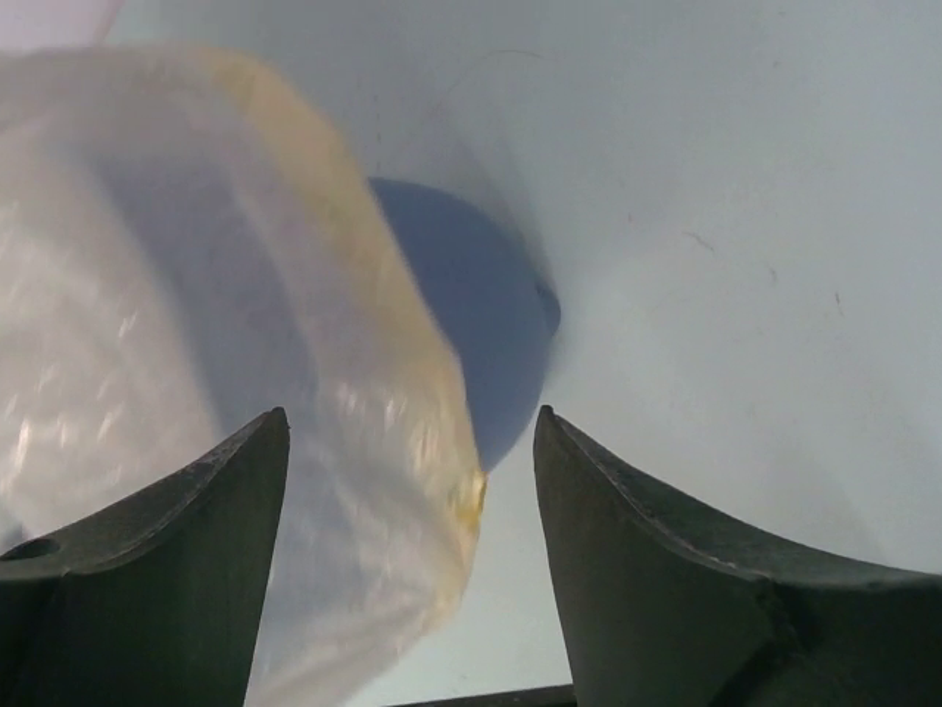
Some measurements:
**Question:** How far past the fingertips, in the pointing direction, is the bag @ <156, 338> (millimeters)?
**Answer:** 39 millimeters

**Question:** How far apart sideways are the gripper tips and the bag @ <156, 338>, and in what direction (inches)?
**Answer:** left 2.9 inches

